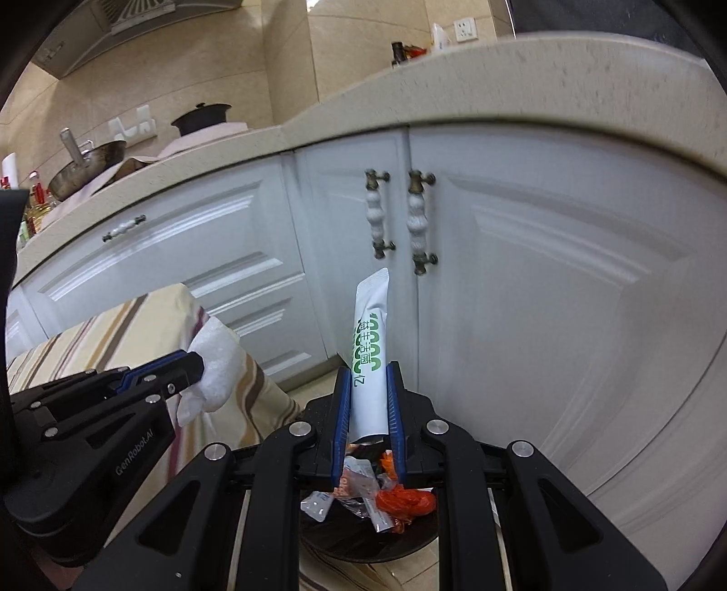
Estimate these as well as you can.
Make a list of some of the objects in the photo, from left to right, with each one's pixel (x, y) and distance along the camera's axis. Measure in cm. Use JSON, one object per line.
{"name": "black cooking pot", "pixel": [204, 116], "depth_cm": 57.5}
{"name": "white kitchen cabinet", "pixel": [228, 235], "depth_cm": 57.6}
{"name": "white kitchen cabinet", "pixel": [332, 207], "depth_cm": 50.3}
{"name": "black trash bin", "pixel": [343, 535], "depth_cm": 28.8}
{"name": "clear plastic wrapper", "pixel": [357, 507], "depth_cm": 34.2}
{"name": "clear plastic wrapper", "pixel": [386, 483], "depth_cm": 37.0}
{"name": "red plastic bag", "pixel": [403, 504], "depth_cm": 32.1}

